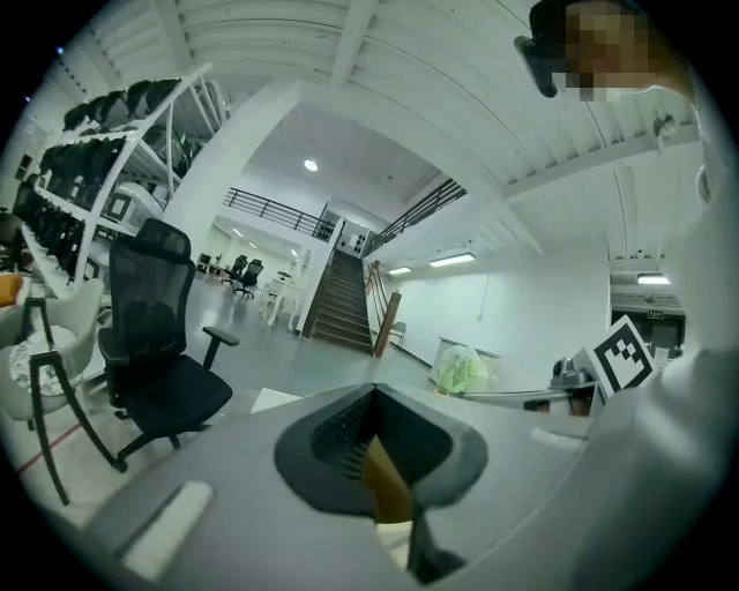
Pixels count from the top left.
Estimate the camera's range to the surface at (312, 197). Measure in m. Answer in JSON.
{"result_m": 6.033}
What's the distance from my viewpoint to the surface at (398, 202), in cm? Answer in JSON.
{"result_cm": 638.0}
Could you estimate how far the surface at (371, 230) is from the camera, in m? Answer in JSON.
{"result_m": 6.876}
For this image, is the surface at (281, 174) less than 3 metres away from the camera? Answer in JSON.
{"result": false}
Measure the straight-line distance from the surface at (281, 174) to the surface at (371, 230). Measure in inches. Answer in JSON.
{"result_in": 162.7}
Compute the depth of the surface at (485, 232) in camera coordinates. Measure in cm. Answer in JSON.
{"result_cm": 243.6}
